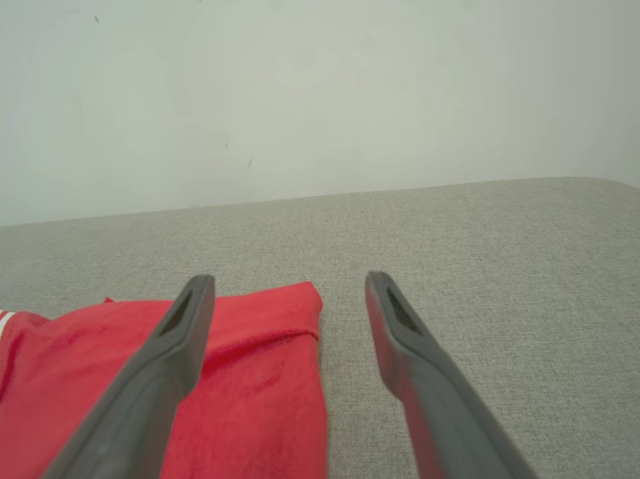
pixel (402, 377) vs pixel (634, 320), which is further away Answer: pixel (634, 320)
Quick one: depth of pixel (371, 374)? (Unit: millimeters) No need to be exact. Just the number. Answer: 225
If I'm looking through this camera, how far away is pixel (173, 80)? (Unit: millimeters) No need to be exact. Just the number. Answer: 603
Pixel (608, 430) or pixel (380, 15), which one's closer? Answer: pixel (608, 430)
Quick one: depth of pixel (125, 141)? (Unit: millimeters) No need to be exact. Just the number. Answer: 651
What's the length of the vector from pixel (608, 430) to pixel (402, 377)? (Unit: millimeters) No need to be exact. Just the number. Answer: 176
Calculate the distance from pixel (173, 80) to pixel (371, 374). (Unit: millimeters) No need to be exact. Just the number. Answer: 566
